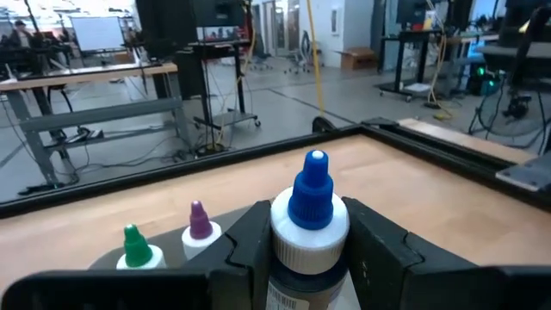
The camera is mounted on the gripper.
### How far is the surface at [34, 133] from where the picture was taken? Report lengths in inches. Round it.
About 87 inches.

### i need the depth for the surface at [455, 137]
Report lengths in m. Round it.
About 0.57 meters.

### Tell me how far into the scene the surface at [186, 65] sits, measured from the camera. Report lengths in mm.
About 3008 millimeters.

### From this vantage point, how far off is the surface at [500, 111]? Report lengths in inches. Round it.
About 105 inches.

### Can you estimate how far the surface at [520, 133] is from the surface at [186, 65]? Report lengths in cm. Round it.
About 338 centimeters.

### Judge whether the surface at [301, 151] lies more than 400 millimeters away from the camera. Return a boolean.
True

